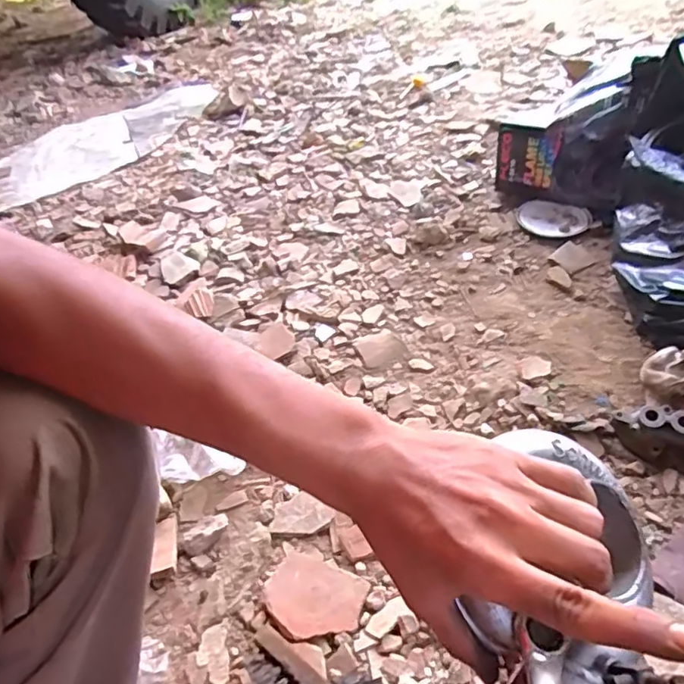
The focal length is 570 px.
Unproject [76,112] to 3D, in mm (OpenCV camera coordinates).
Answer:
(-793, -685, 1748)

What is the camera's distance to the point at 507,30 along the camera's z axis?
6.131 ft

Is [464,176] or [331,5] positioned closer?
[464,176]

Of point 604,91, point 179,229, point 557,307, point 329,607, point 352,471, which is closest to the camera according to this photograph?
point 352,471

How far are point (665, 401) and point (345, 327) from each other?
0.487 metres

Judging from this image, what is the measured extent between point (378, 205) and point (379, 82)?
718 millimetres

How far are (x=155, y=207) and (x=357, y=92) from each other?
2.470 ft

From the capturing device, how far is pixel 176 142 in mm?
1520

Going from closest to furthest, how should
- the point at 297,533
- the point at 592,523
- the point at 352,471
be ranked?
the point at 592,523 → the point at 352,471 → the point at 297,533

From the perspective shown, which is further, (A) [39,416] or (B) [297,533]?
(B) [297,533]

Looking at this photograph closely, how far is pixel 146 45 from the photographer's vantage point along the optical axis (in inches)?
86.53

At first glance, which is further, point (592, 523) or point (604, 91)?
point (604, 91)

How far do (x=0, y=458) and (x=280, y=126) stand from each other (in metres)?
1.437

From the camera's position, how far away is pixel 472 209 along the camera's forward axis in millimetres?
1175

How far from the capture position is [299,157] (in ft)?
4.541

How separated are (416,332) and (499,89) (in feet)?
3.299

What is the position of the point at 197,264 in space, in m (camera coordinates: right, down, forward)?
(-0.273, -0.146, 1.093)

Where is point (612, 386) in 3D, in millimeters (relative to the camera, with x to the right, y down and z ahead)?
(396, 65, 825)

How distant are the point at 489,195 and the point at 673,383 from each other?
0.594 m

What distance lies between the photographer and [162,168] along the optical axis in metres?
1.412

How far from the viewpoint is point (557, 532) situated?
0.799 feet

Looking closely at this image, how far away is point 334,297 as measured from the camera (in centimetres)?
100.8

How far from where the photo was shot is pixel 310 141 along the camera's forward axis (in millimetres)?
1459
